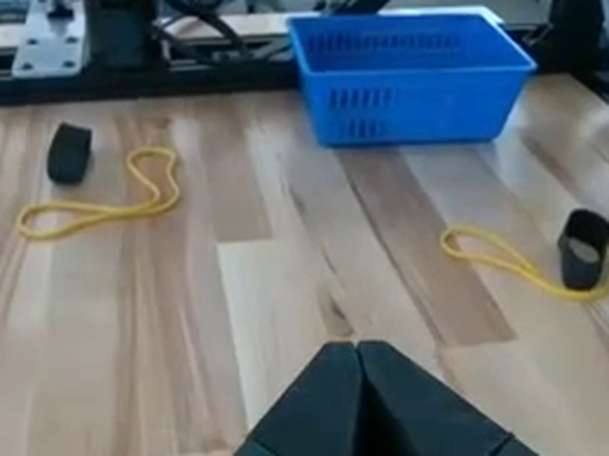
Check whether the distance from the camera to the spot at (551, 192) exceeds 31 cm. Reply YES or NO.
YES
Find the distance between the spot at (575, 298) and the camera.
The spot at (575, 298) appears at a camera distance of 38.3 cm.
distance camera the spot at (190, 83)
In camera coordinates, the spot at (190, 83) has a depth of 57.7 cm.
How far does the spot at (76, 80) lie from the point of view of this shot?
The spot at (76, 80) is at a depth of 55.9 cm.
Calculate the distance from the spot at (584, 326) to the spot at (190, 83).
distance from the spot at (584, 326) to the spot at (190, 83) is roughly 34.4 cm
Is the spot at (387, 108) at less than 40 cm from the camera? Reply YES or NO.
NO
